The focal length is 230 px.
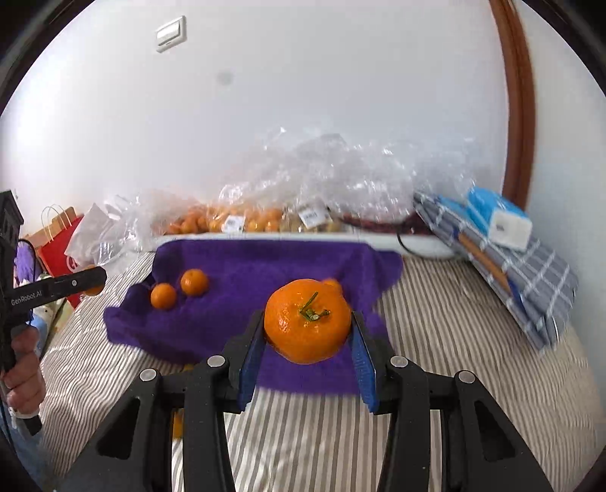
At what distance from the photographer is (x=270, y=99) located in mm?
394

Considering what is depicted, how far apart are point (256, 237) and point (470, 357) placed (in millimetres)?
340

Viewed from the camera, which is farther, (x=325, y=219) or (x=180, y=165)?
(x=180, y=165)

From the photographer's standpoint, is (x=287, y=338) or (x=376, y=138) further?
(x=376, y=138)

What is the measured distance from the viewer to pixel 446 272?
1.011ft

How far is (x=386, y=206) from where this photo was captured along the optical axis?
357 millimetres

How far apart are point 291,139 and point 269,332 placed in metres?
0.437

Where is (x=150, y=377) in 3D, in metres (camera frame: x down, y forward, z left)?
(0.042, 0.060, 0.055)

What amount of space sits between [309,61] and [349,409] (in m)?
0.550

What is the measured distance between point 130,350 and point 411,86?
662mm

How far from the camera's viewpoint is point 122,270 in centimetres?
39.6

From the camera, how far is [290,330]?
0.097m

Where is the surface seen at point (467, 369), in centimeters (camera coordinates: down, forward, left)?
(11.6, 18.0, -16.7)

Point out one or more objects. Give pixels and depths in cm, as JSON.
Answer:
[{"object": "tangerine", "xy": [307, 320], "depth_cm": 9.8}, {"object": "towel", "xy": [265, 273], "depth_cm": 33.7}]

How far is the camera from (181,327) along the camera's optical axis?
26.0cm

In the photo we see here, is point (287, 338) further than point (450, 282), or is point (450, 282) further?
point (450, 282)

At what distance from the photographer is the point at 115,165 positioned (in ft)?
1.600

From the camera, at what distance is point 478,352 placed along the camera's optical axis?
0.191m
